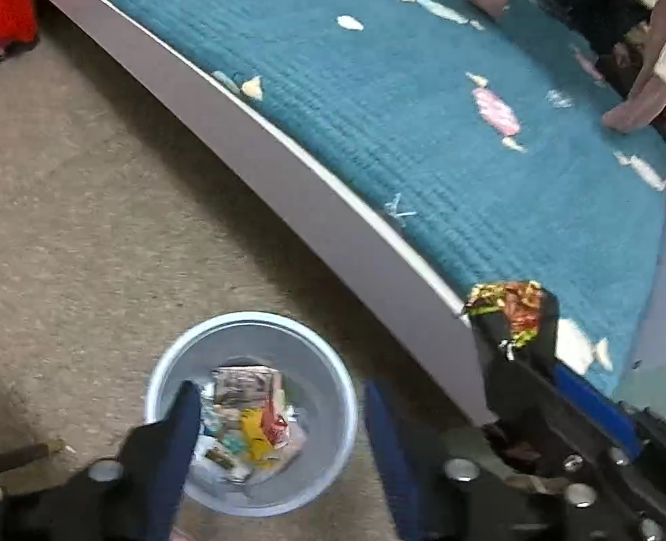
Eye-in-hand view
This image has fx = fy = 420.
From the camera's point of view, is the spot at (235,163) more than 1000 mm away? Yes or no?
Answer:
No
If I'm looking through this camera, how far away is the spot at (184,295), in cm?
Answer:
I'd estimate 75.5 cm.
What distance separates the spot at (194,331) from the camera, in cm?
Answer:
Roughly 47.2 cm from the viewpoint.
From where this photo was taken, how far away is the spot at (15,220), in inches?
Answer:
About 28.2 in from the camera.
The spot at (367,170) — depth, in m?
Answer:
About 0.430 m.
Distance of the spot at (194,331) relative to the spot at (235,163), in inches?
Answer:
Approximately 9.5 in.
